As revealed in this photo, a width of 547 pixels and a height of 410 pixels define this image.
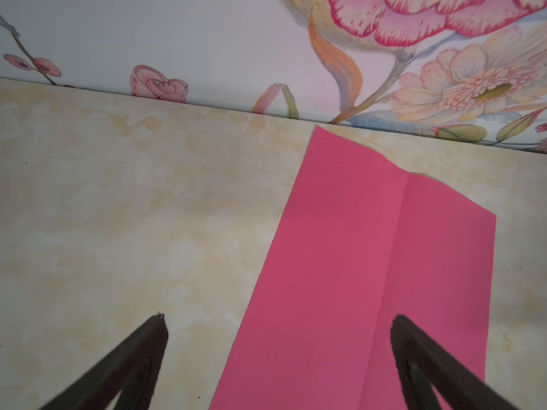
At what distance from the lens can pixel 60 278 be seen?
166 mm

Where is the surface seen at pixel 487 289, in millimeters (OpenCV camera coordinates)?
(200, 74, 211)

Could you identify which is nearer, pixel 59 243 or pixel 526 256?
pixel 59 243

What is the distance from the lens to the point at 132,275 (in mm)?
172

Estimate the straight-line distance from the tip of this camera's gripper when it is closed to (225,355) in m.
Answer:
0.098

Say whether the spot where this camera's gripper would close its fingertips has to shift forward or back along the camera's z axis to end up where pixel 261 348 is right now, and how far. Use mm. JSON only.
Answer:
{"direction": "forward", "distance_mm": 77}

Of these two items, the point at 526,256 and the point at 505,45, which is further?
the point at 526,256

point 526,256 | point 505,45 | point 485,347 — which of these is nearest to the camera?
point 505,45

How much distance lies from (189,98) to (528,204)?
1.197 ft

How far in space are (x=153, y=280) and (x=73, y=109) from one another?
15.0 centimetres

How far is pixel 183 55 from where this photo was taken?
0.164 m

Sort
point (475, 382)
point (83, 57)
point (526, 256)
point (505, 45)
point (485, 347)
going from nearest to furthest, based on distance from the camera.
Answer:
point (475, 382)
point (505, 45)
point (83, 57)
point (485, 347)
point (526, 256)

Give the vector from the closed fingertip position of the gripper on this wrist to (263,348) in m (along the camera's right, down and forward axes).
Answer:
(-0.010, 0.052, 0.077)

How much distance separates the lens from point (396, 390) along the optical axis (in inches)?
7.10

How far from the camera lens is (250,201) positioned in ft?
0.648

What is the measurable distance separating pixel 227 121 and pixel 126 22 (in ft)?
0.299

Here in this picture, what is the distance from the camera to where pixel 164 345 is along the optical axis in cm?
9.8

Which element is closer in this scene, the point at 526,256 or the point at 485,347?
the point at 485,347

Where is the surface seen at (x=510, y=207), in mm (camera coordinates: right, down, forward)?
(252, 2, 237)

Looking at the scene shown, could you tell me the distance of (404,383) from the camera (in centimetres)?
8.7

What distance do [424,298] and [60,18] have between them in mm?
328

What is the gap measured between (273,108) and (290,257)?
12.9cm

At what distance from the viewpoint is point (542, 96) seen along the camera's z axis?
0.186 m

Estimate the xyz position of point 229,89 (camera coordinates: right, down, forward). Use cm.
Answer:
(-3.7, -9.2, 19.4)

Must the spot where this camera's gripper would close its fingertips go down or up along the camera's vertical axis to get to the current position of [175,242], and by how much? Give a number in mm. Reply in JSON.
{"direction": "up", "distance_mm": 21}

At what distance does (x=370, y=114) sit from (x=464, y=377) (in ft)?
0.675

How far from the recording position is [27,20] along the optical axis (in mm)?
146
